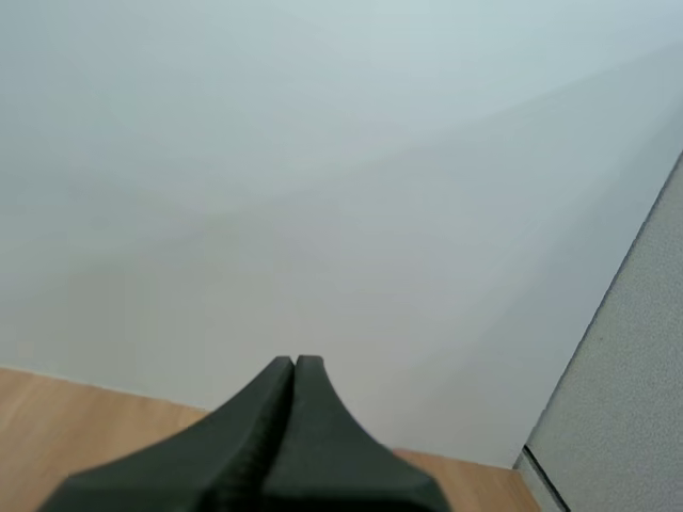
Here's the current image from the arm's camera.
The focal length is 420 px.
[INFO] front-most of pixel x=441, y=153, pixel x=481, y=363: Pixel x=441, y=153
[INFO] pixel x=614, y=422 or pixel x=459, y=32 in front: Pixel x=459, y=32
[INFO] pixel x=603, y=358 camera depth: 52.0cm
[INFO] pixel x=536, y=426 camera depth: 60.0cm
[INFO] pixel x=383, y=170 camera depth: 45.3cm
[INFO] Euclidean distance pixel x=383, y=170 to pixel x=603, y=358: 36.9cm
